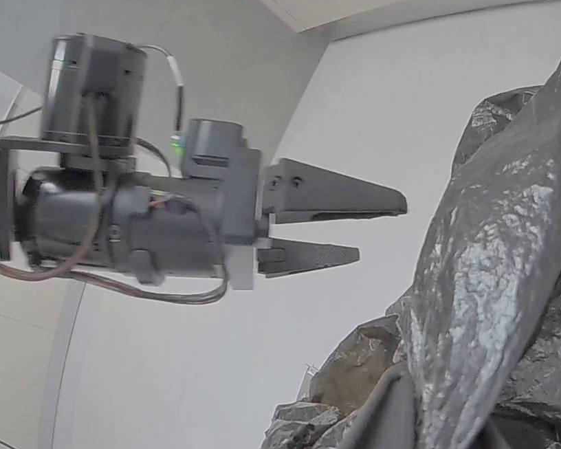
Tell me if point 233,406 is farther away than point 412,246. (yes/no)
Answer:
yes
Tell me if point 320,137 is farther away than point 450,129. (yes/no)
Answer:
yes
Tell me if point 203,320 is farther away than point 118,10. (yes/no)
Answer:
yes
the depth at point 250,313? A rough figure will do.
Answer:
about 815 mm
